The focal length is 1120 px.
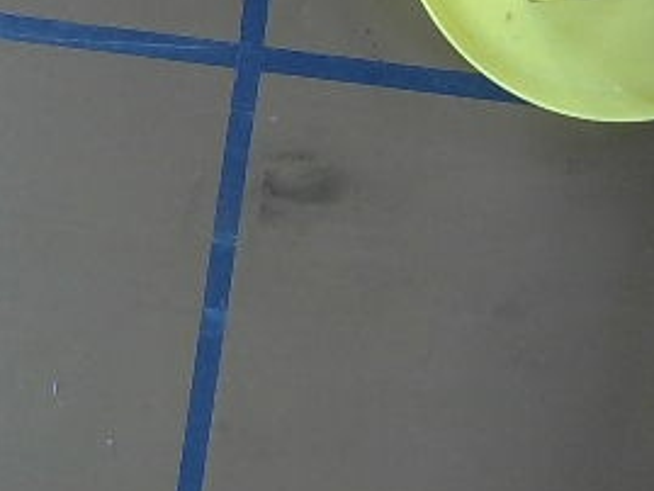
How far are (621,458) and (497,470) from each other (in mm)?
53

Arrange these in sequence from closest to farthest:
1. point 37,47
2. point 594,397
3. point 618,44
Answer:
1. point 37,47
2. point 618,44
3. point 594,397

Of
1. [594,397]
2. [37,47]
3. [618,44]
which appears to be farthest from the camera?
[594,397]

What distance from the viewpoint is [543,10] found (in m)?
0.446

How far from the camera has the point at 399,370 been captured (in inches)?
18.45

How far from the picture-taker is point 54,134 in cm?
42.8

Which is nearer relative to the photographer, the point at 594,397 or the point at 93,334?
the point at 93,334

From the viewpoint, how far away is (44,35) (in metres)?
0.420

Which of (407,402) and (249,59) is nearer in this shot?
(249,59)

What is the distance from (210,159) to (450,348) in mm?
125

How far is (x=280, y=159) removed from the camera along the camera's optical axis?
444 mm

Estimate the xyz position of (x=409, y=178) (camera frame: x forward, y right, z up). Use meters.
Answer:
(0.454, 0.033, 0.027)

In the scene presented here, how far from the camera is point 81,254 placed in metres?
0.439

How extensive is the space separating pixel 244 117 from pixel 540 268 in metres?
0.136

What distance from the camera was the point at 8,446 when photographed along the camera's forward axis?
0.450 metres

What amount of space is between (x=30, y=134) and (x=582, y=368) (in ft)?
0.799

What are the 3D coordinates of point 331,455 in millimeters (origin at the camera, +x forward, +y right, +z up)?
(471, 1, -85)

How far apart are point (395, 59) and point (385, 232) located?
2.72 inches

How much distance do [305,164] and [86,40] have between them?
9.9 centimetres

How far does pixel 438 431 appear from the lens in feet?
1.563

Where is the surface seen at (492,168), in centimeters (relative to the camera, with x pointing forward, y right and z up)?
(45.8, 6.6, 3.1)

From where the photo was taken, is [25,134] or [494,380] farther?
[494,380]

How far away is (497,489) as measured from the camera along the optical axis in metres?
0.485
